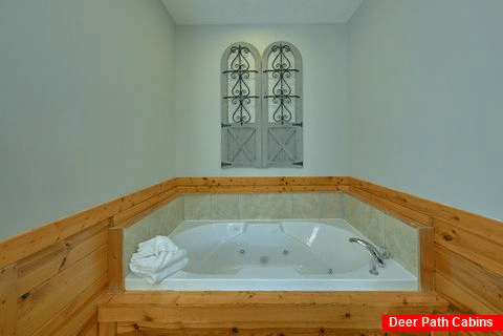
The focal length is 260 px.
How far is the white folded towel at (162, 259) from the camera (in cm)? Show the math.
Edge pixels: (131, 272), (178, 246)
Real size ≈ 31.1 cm
Size in the image = √((178 − 131)² + (272 − 246)²) = 54 px
Distance from the camera = focal length × real size / size in the image = 260 × 31.1 / 54 = 149.7 cm
